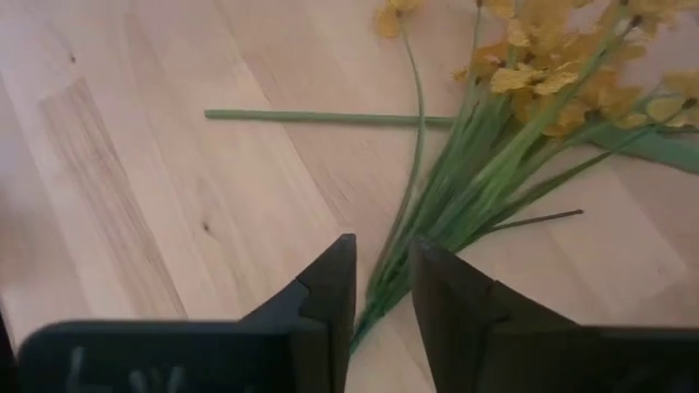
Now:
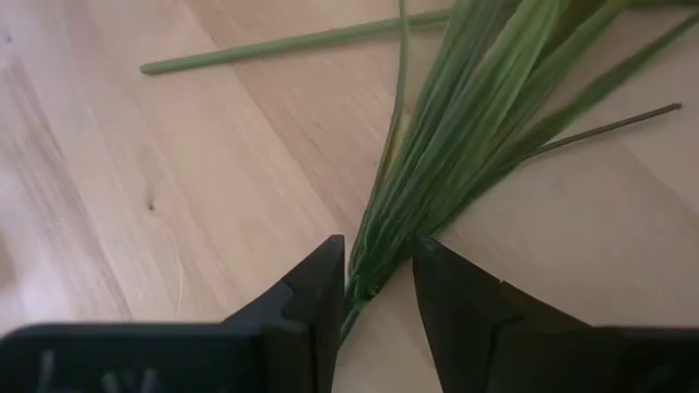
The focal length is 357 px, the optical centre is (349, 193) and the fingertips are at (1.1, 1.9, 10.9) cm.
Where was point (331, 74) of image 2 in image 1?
[361, 147]
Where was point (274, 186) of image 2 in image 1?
[311, 225]
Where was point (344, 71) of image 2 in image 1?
[371, 146]
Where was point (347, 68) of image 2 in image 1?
[374, 144]
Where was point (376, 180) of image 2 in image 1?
[390, 233]
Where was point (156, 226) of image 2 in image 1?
[210, 243]
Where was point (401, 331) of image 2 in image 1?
[403, 349]
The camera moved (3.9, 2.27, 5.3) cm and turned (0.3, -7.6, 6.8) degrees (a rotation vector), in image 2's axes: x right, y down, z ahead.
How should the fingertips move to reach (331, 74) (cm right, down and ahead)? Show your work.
In image 1: (361, 147)
Lens distortion: small
Without the rotation = (361, 147) rotated by (-0.3, 7.6, -6.8) degrees = (403, 144)
Disparity in x = 403 - 331 = 72 px
Pixels from centre = 403 - 349 = 54 px
Depth = (focal length · move right - pixels from centre · move ahead) / disparity = (357 · 3.9 - 54 · 5.3) / 72 = (1392.3 - 286.2) / 72 = 1106.1 / 72 = 15.4 cm
Right of the camera = (x - centre x) · depth / focal length = (331 - 349) · 15.4 / 357 = -0.8 cm
Down from the camera = (y - centre y) · depth / focal length = (74 - 193) · 15.4 / 357 = -5.1 cm
Offset = (right, down, depth) - fingertips = (-0.8, -5.1, 15.4) - (1.1, 1.9, 10.9) = (-1.9, -7.0, 4.5) cm
Between the fingers? no
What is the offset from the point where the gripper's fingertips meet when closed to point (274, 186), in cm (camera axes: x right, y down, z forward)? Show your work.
In image 1: (311, 225)
Lens distortion: small
Without the rotation = (311, 225) rotated by (-0.3, 7.6, -6.8) degrees = (363, 228)
Disparity in x = 363 - 274 = 89 px
Pixels from centre = 363 - 349 = 14 px
Depth = (focal length · move right - pixels from centre · move ahead) / disparity = (357 · 3.9 - 14 · 5.3) / 89 = (1392.3 - 74.2) / 89 = 1318.1 / 89 = 14.8 cm
Right of the camera = (x - centre x) · depth / focal length = (274 - 349) · 14.8 / 357 = -3.1 cm
Down from the camera = (y - centre y) · depth / focal length = (186 - 193) · 14.8 / 357 = -0.3 cm
Offset = (right, down, depth) - fingertips = (-3.1, -0.3, 14.8) - (1.1, 1.9, 10.9) = (-4.2, -2.2, 3.9) cm
Between the fingers? no
